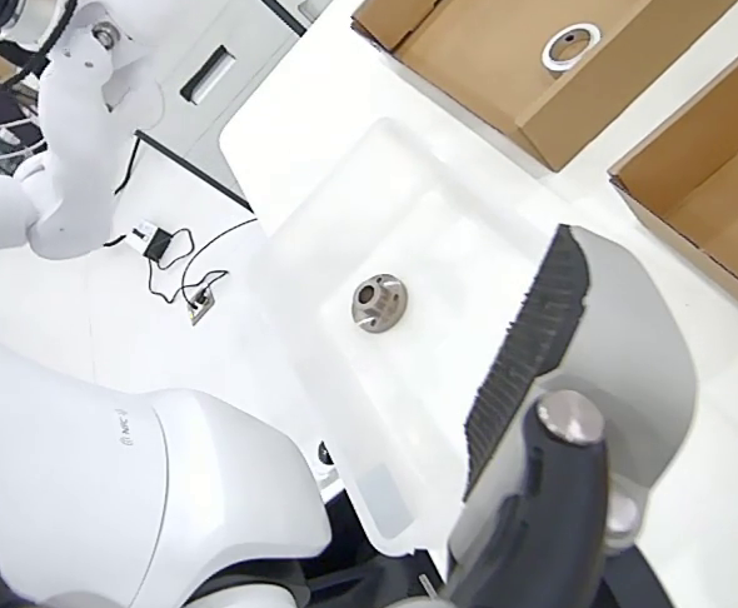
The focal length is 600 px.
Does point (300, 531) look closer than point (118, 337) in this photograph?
Yes

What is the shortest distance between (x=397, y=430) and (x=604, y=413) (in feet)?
1.417

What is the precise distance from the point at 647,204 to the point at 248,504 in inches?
15.06

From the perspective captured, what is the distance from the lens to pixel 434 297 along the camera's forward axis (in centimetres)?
53.8

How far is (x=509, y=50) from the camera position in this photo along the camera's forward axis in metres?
0.595

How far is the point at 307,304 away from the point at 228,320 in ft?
4.686

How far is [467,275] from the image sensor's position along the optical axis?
527 millimetres

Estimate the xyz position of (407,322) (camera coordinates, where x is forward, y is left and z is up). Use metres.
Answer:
(0.545, -0.027, -0.017)

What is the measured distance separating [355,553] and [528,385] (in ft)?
1.909

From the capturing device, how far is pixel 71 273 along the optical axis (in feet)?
9.978

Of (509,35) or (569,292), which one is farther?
(509,35)

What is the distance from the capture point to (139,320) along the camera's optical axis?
241.0cm

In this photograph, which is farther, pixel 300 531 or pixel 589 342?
pixel 300 531

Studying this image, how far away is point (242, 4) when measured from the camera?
954mm

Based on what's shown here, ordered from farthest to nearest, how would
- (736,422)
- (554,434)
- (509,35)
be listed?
1. (509,35)
2. (736,422)
3. (554,434)

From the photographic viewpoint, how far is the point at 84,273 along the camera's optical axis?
2.942 meters

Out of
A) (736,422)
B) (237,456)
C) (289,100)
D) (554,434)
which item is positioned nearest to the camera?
(554,434)

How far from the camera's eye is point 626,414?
0.288 feet

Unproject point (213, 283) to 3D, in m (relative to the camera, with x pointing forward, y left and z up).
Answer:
(2.161, 0.593, 0.066)

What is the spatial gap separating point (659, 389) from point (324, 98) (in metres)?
0.743

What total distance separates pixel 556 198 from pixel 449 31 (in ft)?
0.892

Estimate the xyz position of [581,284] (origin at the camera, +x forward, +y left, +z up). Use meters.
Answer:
(0.095, -0.030, 0.003)

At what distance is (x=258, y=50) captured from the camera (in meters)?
1.018
